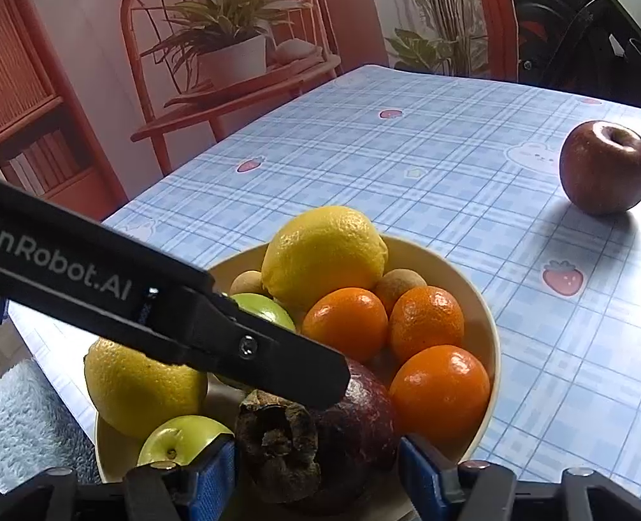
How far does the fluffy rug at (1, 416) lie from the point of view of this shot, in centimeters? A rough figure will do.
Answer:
27
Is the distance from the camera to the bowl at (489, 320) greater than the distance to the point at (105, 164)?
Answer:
No.
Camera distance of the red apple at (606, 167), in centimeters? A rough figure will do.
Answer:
25
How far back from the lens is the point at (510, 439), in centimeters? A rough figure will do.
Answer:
18
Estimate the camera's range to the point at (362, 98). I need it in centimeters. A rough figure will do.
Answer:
56
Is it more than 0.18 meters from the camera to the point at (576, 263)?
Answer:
Yes.
